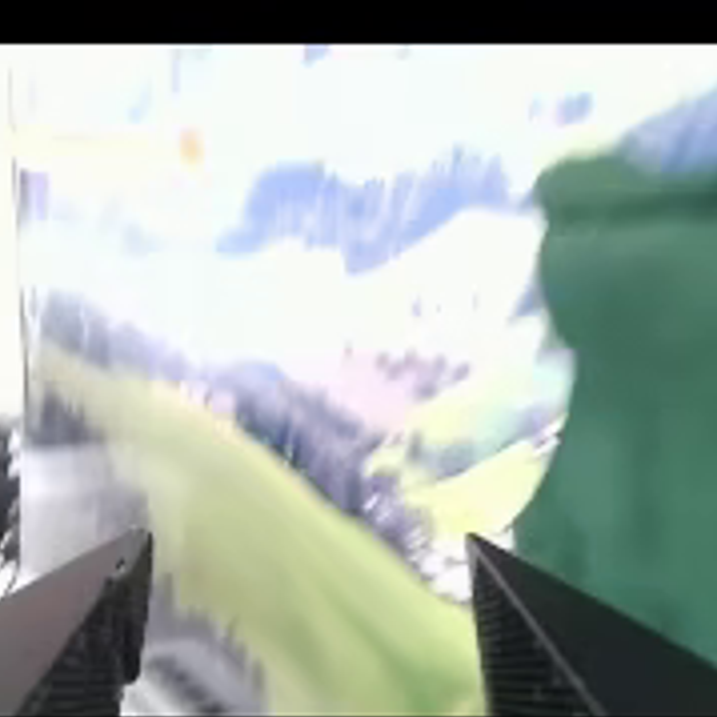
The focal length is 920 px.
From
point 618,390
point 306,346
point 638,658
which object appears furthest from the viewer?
point 306,346

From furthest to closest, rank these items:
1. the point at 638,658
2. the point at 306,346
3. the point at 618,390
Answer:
the point at 306,346 > the point at 618,390 > the point at 638,658

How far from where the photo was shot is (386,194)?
450 mm

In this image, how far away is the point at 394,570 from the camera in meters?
0.455

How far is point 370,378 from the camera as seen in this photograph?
46.1 centimetres

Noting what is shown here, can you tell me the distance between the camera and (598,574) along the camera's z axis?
368 millimetres

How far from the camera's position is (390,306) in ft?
1.473

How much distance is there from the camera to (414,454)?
0.441m

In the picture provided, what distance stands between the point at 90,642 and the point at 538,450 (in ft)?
0.862

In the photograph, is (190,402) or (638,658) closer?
(638,658)

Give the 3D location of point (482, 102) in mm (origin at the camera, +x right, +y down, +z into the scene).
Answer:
(52, -109, 409)

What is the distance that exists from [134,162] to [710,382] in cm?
42.8

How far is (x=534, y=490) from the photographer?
15.34 inches

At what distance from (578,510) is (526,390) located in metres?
0.054

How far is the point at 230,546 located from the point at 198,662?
96mm

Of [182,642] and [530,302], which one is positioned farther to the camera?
[182,642]

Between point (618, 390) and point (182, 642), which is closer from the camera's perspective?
point (618, 390)

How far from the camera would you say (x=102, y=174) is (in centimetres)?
66.0

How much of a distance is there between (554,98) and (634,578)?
0.191 metres

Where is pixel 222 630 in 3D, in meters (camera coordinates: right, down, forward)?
(-0.087, 0.174, 0.571)

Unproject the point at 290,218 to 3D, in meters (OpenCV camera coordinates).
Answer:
(-0.037, -0.076, 0.505)

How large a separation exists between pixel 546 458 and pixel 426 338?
83mm

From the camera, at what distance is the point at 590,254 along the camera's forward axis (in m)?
0.367
